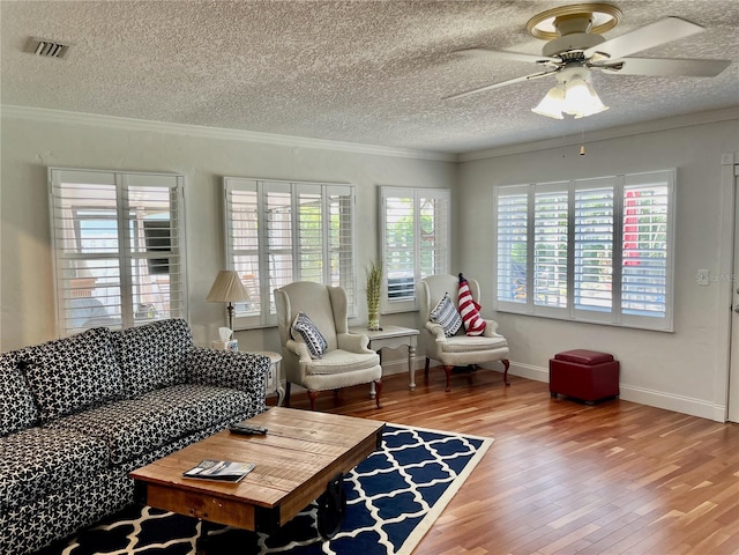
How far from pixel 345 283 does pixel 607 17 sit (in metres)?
3.79

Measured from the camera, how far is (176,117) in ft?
14.8

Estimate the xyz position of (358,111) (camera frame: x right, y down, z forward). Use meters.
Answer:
(-0.08, -1.26, 4.39)

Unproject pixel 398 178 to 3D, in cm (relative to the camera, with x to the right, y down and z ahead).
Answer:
(32, -107, 630)

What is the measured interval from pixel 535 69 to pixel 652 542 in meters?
2.61

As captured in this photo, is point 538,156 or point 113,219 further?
point 538,156

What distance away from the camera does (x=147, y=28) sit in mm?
2609

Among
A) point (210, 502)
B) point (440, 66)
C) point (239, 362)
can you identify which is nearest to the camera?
point (210, 502)

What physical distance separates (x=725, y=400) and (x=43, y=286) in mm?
5351

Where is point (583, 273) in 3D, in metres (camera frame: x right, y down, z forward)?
(2.04, -0.04, 5.52)

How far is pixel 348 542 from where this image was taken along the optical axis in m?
2.83

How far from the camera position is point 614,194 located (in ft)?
17.2

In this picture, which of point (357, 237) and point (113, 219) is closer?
point (113, 219)

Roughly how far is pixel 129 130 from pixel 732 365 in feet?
16.9

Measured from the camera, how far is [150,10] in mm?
2410

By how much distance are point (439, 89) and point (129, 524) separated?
312 cm

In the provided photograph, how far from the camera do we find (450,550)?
9.02ft

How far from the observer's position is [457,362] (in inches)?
219

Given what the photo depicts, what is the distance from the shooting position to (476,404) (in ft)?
17.0

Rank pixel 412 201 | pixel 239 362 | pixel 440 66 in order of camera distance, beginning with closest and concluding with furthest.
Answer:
pixel 440 66 < pixel 239 362 < pixel 412 201

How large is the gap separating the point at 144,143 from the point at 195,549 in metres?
3.21

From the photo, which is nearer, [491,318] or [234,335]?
[234,335]

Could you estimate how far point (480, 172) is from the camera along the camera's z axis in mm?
6559
